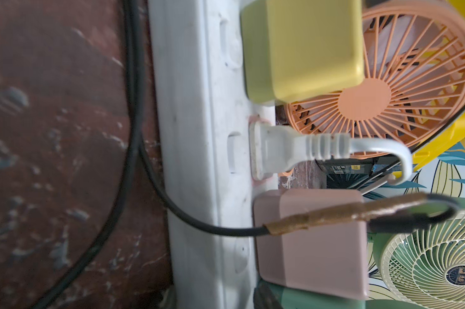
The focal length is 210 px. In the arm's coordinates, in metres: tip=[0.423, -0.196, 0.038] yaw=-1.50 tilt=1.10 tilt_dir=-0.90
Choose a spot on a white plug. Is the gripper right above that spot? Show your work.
White plug: at (280, 147)
Where the gripper would land: (213, 293)
Gap right in the picture ≈ 0.014 m
Gap up in the picture ≈ 0.061 m
Picture right, in the arm's axes = (cos(yaw), sin(yaw)) = (cos(-1.50), sin(-1.50)) = (0.071, -0.997)
Picture up, in the arm's axes = (-sin(yaw), cos(yaw)) = (0.997, 0.071)
Move = gap right × picture right + gap up × picture up = 0.014 × (0.071, -0.997) + 0.061 × (0.997, 0.071) = (0.062, -0.010) m
Target = tip + move = (0.423, -0.196) + (0.062, -0.010) = (0.485, -0.206) m
Distance to move = √(0.062² + (-0.010)²) = 0.063 m
Lined up (within 0.02 m)? 0.063 ≥ 0.02, so no
